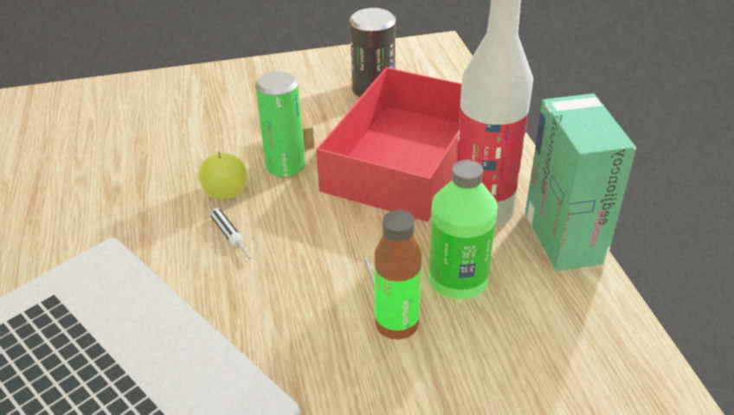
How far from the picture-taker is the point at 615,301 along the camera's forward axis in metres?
0.818

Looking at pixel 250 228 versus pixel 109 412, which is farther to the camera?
pixel 250 228

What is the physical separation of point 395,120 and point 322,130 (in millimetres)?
106

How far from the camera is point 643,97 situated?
2.756m

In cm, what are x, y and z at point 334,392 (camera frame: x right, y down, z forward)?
(-3.2, 18.0, 73.4)

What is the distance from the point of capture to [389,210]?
938 mm

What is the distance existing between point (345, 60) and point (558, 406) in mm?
704

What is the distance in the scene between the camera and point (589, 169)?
0.763 m

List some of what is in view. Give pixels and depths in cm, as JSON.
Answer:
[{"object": "bottle", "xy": [462, 233], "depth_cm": 76.2}, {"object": "box", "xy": [577, 181], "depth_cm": 77.0}, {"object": "can", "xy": [370, 47], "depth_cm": 107.2}]

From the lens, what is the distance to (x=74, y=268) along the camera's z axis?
854 millimetres

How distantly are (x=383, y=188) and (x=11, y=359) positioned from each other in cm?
44.5

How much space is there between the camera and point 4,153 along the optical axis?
1.047 meters

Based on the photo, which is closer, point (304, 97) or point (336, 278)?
point (336, 278)

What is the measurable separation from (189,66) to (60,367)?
61.5cm

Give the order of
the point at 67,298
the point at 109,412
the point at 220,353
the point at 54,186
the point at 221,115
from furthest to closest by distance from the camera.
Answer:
the point at 221,115 → the point at 54,186 → the point at 67,298 → the point at 220,353 → the point at 109,412

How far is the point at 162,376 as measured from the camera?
73.7cm

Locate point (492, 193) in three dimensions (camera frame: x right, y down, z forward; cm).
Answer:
(14.6, -1.7, 87.7)

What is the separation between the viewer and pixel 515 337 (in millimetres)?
782
